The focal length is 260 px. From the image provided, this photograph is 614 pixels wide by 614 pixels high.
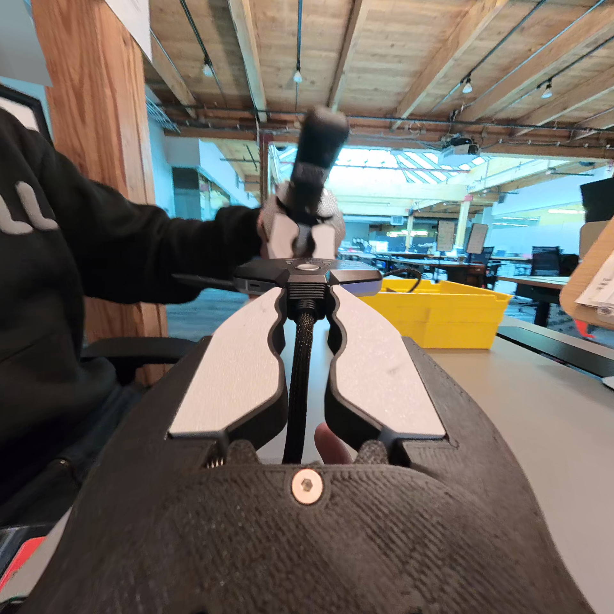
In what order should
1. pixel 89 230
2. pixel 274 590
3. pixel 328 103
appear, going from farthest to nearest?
pixel 328 103, pixel 89 230, pixel 274 590

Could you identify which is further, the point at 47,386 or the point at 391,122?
the point at 391,122

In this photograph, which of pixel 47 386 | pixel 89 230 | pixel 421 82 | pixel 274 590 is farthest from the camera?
pixel 421 82

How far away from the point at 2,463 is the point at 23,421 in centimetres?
3.1

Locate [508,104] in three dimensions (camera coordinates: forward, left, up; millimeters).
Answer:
(4382, -3430, 3446)

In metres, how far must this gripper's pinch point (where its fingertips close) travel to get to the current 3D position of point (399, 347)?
0.068

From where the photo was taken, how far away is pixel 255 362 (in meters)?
0.083

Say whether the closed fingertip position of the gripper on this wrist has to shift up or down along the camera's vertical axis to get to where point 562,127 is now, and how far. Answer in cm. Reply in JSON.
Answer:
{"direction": "up", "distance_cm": 329.2}

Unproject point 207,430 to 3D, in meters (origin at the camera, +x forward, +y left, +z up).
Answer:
(0.064, 0.025, -0.030)

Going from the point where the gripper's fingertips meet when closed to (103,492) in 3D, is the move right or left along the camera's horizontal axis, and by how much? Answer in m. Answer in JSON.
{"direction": "left", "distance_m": 0.041}

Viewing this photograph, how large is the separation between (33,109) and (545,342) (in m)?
1.222

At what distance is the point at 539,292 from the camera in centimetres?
185.4

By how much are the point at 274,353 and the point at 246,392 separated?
17 millimetres

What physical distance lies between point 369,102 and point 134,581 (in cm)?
594.0

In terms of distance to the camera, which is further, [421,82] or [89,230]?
[421,82]

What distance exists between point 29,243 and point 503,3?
13.309 feet

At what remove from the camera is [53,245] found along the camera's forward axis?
0.993ft

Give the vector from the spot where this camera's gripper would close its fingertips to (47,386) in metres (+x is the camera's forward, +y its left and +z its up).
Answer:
(0.114, 0.261, -0.088)

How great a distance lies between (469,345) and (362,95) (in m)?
5.402

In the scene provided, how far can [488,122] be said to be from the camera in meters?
4.842

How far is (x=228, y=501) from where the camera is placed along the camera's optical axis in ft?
0.156

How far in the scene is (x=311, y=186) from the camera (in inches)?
12.04

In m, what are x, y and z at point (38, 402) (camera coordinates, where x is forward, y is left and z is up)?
(0.241, 0.251, -0.089)

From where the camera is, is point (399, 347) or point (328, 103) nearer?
point (399, 347)

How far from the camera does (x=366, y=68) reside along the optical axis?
12.218 feet

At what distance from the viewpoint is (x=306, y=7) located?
280.5cm

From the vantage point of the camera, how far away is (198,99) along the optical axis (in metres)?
4.506
